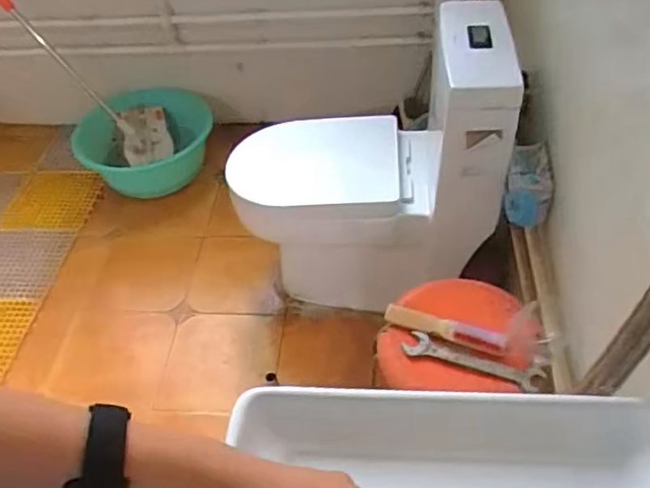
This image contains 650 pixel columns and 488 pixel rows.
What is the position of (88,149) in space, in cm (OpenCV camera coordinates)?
(-79.4, -31.6, 201.8)

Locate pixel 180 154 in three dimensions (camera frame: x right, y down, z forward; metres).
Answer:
(-0.434, -0.269, 1.807)

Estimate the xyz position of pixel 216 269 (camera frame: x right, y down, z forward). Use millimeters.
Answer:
(-305, 71, 1685)

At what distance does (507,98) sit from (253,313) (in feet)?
2.84

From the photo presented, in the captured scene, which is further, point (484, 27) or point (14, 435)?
point (484, 27)

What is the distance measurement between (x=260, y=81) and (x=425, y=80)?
0.56 m

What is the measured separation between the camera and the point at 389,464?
595mm

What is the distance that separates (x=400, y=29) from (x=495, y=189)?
89.9 centimetres

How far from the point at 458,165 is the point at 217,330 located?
2.593ft

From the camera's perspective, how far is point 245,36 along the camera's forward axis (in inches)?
75.49

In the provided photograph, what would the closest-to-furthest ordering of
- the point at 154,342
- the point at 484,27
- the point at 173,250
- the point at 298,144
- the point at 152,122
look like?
the point at 484,27 → the point at 298,144 → the point at 154,342 → the point at 173,250 → the point at 152,122

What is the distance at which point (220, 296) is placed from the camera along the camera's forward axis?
162.7cm

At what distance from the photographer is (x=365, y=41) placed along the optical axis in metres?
1.93

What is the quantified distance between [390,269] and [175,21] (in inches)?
41.73

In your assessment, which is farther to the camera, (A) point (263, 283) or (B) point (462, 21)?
(A) point (263, 283)

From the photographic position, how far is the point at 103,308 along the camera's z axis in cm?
166.0

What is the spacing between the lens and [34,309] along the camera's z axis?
1662 millimetres

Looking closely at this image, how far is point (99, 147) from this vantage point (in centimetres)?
200.5

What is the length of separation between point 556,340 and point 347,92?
4.418ft

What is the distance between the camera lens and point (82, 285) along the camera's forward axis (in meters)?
1.73

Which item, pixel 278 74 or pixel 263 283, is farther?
pixel 278 74

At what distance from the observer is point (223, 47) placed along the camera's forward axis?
1.93 m

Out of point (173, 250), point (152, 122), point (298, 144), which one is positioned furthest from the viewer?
point (152, 122)
